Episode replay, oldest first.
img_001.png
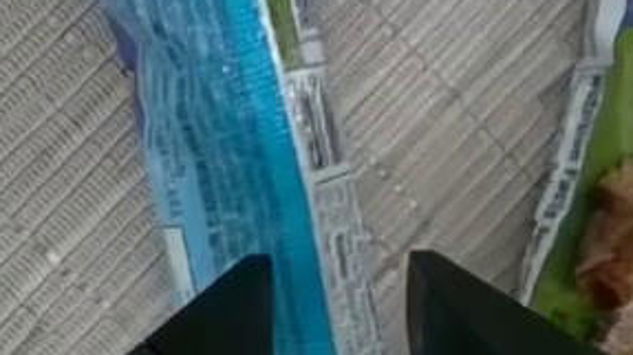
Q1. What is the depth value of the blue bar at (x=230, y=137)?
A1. I'd estimate 0.117m.

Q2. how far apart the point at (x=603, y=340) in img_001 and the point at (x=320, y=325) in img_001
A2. Roughly 0.057m in a straight line.

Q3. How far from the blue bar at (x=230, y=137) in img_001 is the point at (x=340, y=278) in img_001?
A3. The distance is about 0.031m.

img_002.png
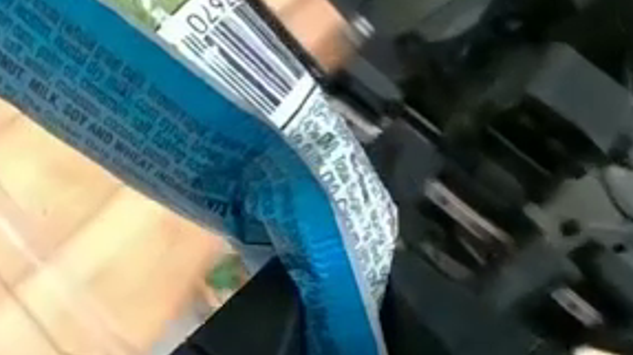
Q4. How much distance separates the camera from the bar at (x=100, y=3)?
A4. It's 0.081m away.

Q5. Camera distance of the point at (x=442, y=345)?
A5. The camera is 0.075m from the point at (x=442, y=345).

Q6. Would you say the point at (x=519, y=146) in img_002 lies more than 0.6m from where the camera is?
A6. no

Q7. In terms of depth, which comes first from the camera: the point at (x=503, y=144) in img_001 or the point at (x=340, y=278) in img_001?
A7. the point at (x=340, y=278) in img_001

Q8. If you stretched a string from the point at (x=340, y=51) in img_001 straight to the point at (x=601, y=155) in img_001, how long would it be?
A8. Close to 0.053m.

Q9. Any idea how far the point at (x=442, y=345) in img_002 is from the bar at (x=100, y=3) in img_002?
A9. About 0.054m, straight-line.

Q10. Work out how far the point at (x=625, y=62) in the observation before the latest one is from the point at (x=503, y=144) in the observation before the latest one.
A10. About 0.027m apart.

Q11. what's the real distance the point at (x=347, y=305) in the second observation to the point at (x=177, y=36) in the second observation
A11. approx 0.039m

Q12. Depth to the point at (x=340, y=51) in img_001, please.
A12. 0.140m or so.

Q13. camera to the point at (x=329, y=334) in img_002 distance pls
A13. Around 0.092m.

